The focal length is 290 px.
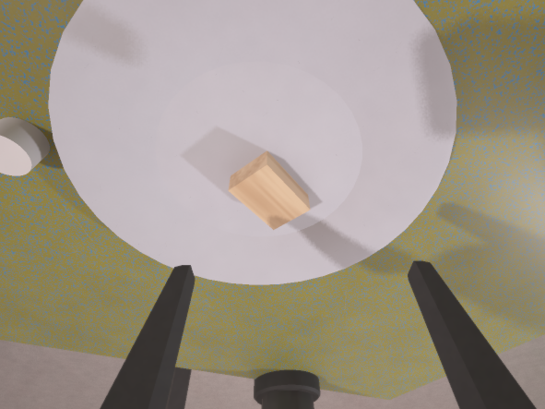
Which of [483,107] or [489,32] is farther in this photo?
[483,107]

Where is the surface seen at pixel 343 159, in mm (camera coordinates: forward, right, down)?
(163, 40, -25)

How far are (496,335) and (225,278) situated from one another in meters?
0.320

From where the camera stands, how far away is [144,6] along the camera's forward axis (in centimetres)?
10.8

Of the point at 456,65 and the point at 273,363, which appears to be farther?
the point at 273,363

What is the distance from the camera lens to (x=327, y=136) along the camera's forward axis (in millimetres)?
154

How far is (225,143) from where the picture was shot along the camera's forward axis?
156mm

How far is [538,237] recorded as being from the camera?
216 mm

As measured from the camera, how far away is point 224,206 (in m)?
0.186

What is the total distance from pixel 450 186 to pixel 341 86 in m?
0.103

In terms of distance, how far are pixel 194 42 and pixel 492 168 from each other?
17.9cm

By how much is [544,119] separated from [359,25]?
121 mm

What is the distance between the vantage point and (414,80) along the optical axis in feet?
0.415

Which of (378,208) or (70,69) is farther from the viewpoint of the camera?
(378,208)

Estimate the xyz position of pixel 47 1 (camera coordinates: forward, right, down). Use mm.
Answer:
(118, -89, -80)

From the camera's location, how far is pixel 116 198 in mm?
170

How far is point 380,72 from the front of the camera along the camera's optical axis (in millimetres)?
126
